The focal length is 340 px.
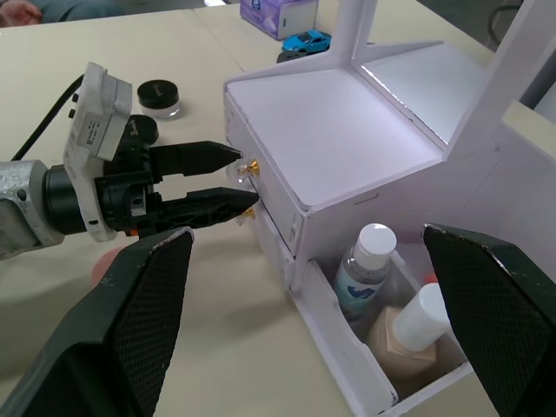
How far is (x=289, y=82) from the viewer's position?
0.31 meters

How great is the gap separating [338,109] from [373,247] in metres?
0.14

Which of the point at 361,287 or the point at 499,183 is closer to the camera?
the point at 361,287

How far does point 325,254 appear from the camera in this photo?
0.849 feet

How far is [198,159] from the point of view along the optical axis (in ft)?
0.95

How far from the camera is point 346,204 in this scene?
22.1 cm

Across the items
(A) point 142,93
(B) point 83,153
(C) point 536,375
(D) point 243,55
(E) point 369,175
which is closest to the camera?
(C) point 536,375

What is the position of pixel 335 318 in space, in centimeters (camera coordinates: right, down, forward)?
(3.9, 7.8, 23.5)

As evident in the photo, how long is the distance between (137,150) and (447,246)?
0.732 feet

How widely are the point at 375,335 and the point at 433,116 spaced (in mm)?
179

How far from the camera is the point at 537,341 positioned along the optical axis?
0.06 metres

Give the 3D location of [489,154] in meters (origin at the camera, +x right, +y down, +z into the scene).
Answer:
(0.166, -0.040, 0.267)

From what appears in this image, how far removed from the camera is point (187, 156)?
0.29m

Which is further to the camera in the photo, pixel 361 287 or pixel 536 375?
pixel 361 287

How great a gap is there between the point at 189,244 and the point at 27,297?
0.27 m

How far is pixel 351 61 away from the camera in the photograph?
33.9cm

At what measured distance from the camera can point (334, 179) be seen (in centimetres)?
23.3

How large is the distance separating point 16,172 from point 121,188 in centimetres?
6.5

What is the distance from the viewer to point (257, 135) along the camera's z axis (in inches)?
10.29

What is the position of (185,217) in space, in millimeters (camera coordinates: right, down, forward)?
(-65, 9, 238)

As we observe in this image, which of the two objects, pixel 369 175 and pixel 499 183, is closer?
pixel 369 175

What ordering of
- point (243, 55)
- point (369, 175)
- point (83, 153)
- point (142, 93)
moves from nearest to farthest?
1. point (83, 153)
2. point (369, 175)
3. point (142, 93)
4. point (243, 55)

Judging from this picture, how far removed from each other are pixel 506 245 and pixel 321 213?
14.3 centimetres
